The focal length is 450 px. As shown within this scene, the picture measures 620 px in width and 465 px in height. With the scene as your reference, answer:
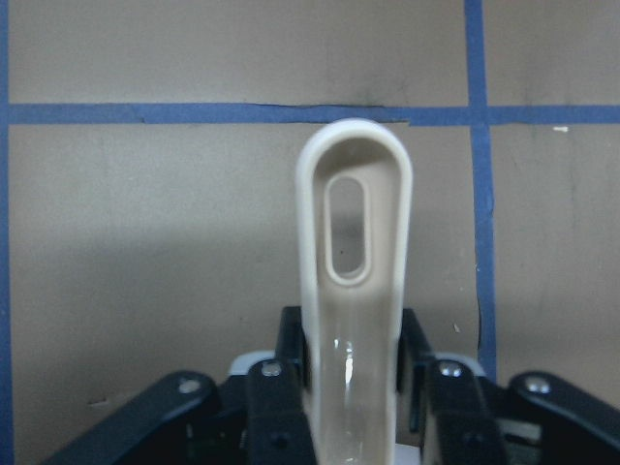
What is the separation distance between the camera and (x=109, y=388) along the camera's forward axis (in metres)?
0.219

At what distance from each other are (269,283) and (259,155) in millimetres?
66

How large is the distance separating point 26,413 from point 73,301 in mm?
58

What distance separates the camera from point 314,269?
0.136 m

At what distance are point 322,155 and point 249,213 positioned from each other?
10.7cm

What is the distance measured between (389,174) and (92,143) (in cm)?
15.9

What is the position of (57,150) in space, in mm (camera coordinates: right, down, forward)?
(-129, -40, 224)

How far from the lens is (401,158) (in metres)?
0.147

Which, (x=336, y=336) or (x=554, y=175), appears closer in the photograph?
(x=336, y=336)

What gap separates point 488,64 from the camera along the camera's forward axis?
23.8 centimetres

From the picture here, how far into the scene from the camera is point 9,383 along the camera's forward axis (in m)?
0.217

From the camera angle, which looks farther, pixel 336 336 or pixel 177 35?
pixel 177 35

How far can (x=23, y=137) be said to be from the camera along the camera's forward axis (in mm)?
223

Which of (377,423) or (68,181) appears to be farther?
(68,181)

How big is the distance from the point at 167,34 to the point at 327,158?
0.487 feet

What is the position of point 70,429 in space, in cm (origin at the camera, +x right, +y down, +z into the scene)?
(-11.9, 9.7, 21.7)

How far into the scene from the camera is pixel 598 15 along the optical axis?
0.799 feet

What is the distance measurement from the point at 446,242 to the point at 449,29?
11.4cm

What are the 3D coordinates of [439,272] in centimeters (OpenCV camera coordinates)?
(6.4, 2.1, 23.0)

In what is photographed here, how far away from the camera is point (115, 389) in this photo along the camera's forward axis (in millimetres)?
219

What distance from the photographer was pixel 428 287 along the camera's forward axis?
9.04 inches
